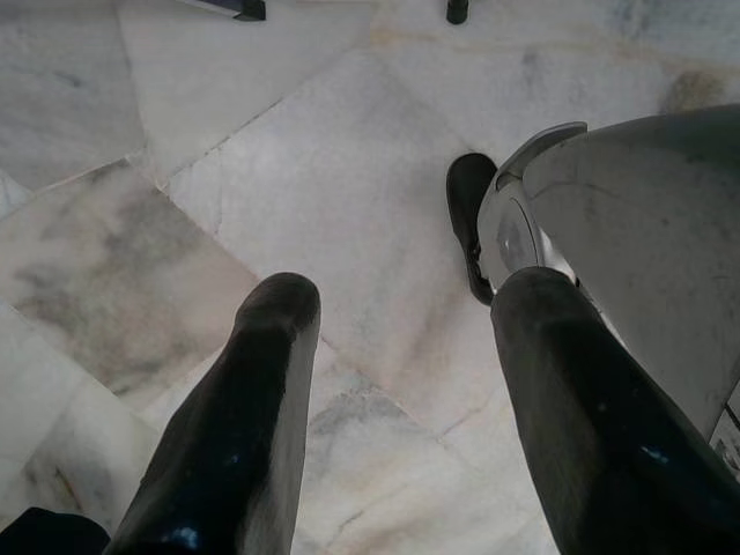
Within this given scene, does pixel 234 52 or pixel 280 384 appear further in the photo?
pixel 234 52

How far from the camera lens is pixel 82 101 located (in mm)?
593

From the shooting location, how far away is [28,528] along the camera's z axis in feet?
2.160

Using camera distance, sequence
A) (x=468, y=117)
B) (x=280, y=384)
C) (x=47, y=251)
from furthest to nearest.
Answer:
(x=47, y=251)
(x=468, y=117)
(x=280, y=384)

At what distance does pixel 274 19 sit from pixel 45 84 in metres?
0.311

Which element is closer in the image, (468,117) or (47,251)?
(468,117)

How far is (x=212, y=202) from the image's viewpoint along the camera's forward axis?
0.611 meters

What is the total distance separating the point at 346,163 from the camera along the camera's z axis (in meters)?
0.588

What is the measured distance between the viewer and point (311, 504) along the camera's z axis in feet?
2.296

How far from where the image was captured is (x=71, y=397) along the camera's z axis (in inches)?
27.41

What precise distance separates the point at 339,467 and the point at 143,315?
35.7 cm

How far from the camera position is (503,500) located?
67.0cm

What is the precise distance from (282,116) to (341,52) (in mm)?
105

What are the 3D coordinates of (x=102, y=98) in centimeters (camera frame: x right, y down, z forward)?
(-34.7, -22.9, 59.1)

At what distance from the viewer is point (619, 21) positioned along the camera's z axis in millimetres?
533

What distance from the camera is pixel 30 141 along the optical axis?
61.1cm

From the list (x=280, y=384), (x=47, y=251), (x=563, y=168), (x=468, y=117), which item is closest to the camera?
(x=280, y=384)

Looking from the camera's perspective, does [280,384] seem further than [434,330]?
No

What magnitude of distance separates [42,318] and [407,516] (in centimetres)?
61.0

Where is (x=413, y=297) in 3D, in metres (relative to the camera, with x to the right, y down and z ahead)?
(0.054, 0.026, 0.616)

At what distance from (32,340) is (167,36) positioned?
18.77 inches

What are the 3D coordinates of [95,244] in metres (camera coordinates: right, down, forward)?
(-0.383, -0.046, 0.637)

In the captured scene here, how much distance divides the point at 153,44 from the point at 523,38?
0.449 m
